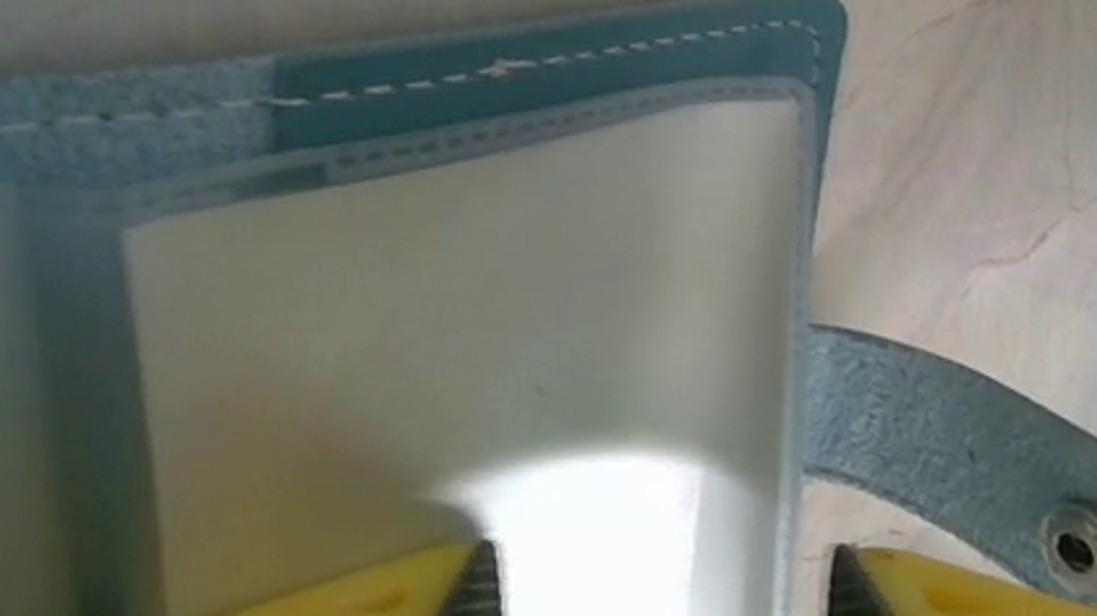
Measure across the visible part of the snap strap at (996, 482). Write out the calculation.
Real size ≈ 1.8 cm
Endpoints: (967, 543), (1036, 402)
Apparent size = sqrt((1036 - 967)^2 + (543 - 402)^2) = 157 px
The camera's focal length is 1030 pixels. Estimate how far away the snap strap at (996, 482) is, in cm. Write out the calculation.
Depth = focal length * real size / apparent size = 1030 * 1.8 / 157 = 11.8 cm
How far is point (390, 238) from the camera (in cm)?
7.6
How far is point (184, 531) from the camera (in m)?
0.07
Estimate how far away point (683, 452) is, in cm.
10.8
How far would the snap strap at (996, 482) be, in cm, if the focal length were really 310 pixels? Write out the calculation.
Depth = focal length * real size / apparent size = 310 * 1.8 / 157 = 3.6 cm
